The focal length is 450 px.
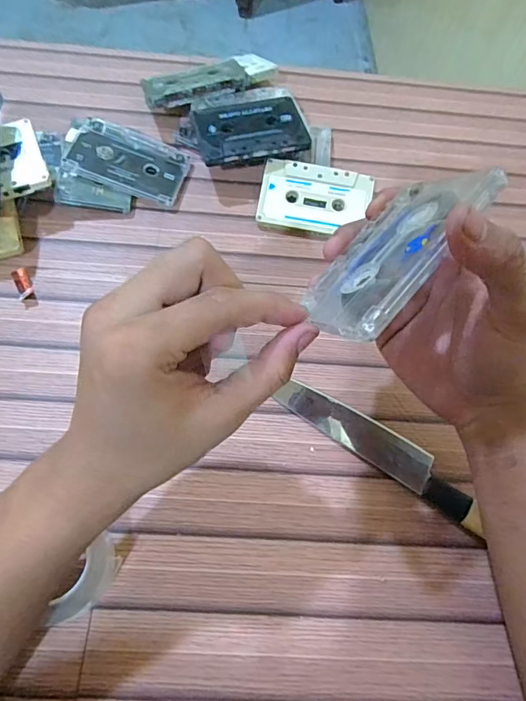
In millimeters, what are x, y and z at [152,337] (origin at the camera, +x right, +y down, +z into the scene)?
(-43, -5, 177)

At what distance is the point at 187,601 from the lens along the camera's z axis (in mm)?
275

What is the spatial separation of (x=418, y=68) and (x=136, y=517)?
165.2 centimetres

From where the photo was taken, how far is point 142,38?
5.909 ft

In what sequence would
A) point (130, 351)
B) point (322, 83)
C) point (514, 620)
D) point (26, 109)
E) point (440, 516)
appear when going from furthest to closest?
point (322, 83) → point (26, 109) → point (440, 516) → point (514, 620) → point (130, 351)

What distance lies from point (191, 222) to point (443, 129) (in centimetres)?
29.7

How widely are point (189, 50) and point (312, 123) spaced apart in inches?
62.33

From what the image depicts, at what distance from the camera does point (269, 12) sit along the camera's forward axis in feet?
6.494

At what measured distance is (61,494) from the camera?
207 millimetres

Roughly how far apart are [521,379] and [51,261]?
0.356 metres

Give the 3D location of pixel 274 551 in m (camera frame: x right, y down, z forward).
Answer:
(0.008, 0.130, 0.292)

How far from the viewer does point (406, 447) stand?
1.060 feet

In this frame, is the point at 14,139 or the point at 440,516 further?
the point at 14,139

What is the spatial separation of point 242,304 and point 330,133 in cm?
34.2

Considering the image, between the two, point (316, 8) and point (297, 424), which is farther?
point (316, 8)

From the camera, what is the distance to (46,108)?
0.474 meters

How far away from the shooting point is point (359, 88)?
0.535 metres

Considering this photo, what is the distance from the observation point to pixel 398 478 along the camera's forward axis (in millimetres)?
315

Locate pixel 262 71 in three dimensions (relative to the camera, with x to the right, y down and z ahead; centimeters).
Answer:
(0.0, -28.6, 46.4)

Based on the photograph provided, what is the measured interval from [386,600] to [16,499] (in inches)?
8.78

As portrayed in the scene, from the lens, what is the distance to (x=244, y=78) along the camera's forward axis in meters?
0.437

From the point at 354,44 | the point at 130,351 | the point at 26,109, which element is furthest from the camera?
the point at 354,44

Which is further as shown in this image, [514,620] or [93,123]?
[93,123]
